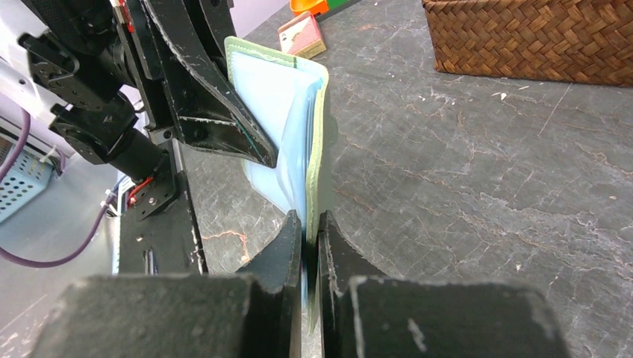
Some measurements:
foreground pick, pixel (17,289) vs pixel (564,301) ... pixel (564,301)
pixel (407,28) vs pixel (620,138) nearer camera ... pixel (620,138)
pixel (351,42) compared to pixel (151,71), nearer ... pixel (151,71)
